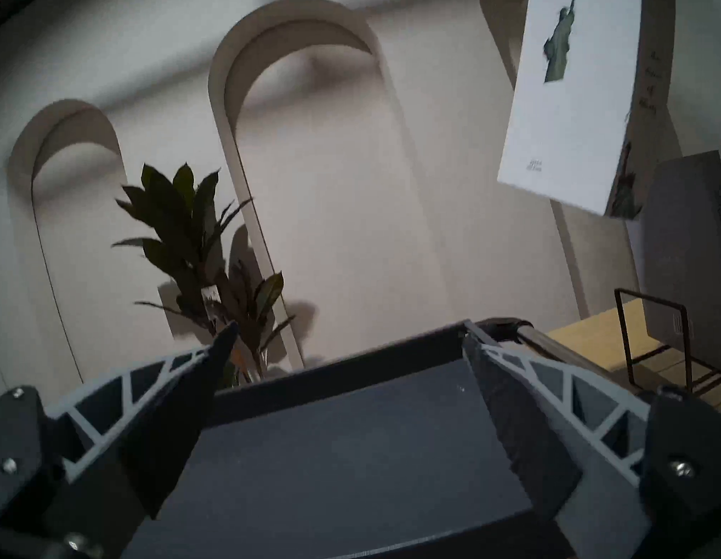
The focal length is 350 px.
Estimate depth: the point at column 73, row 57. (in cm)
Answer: approximately 136.6 cm
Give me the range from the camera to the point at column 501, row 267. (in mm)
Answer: approximately 1475 mm
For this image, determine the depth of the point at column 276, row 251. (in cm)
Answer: approximately 167.1 cm
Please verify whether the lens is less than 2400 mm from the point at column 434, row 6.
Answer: yes
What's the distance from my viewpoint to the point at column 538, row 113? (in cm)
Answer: approximately 31.9 cm
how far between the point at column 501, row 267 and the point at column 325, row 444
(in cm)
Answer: approximately 126.5 cm
